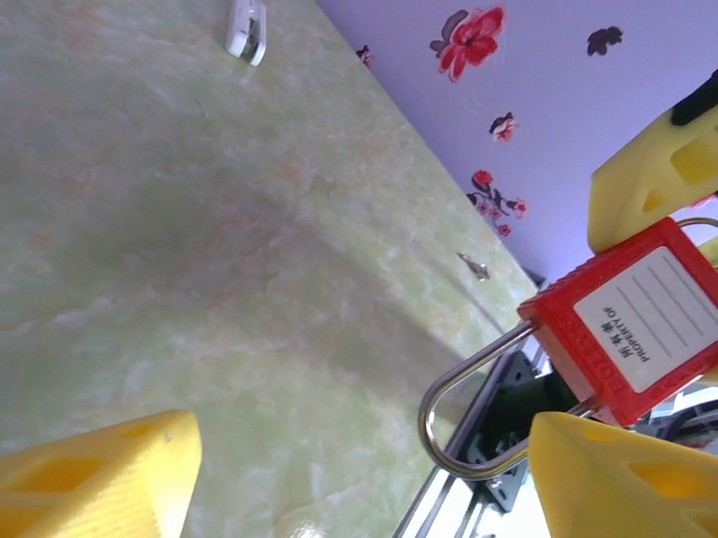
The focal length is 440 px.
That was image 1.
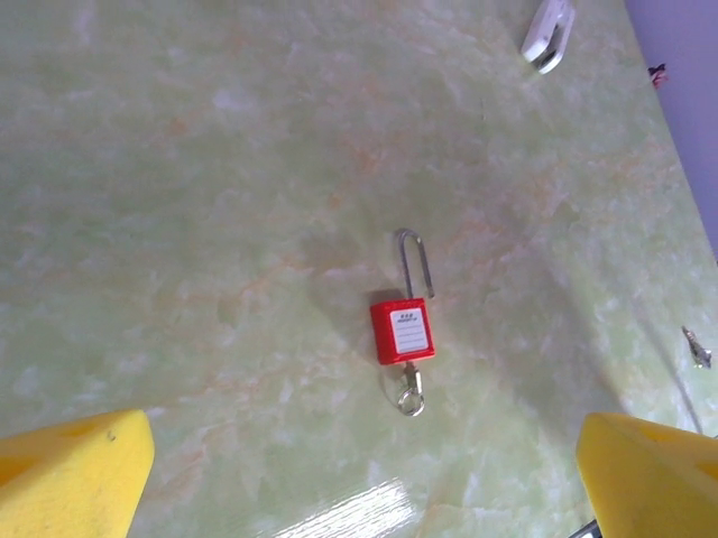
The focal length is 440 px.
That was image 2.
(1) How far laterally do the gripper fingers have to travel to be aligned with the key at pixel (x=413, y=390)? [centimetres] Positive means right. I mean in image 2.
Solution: 3.7
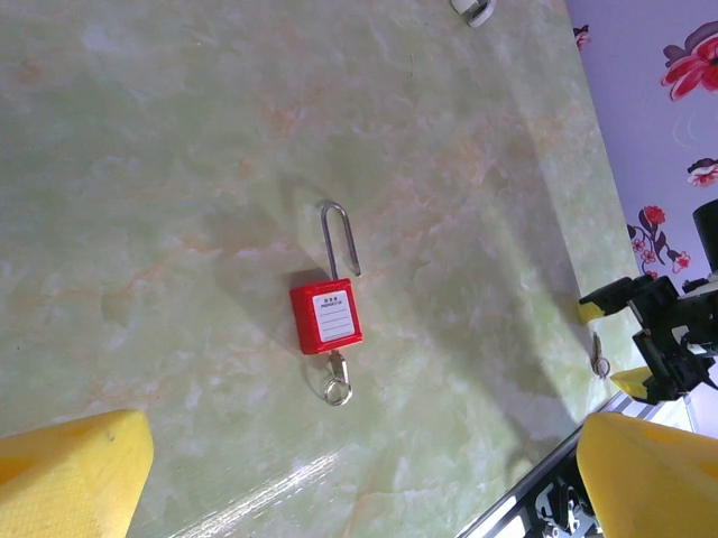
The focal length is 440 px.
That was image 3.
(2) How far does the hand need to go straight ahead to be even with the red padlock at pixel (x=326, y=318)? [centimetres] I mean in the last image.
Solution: 16.8
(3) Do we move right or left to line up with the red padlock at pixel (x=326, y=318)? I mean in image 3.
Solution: left
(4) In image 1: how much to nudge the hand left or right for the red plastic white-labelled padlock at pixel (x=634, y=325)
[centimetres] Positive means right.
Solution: 6.9
